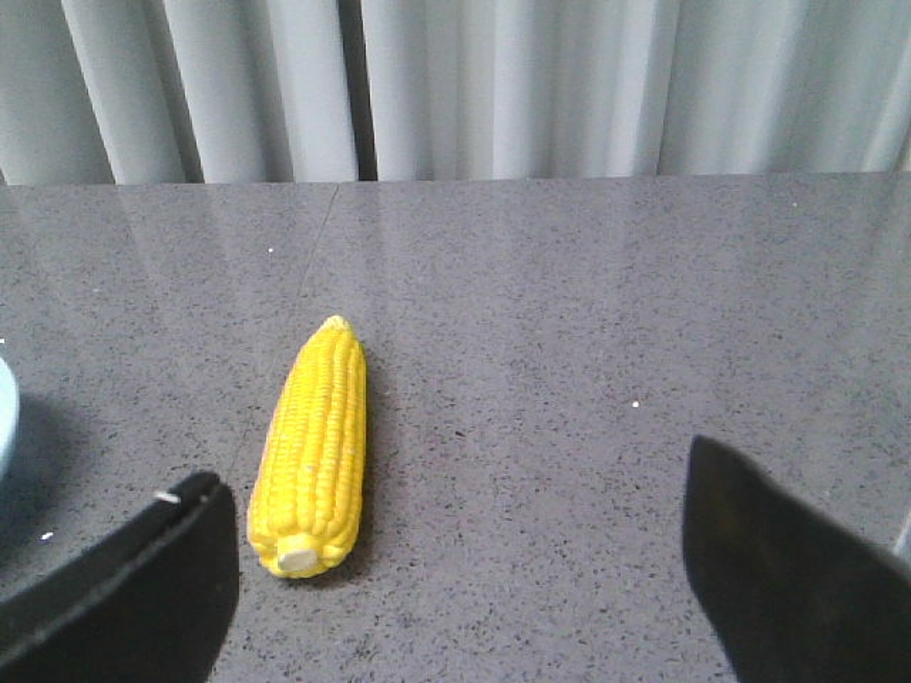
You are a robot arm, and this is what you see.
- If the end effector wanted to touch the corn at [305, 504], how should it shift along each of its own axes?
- 6.6 cm left, 10.5 cm down and 15.4 cm forward
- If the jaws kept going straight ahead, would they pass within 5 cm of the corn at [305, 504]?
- no
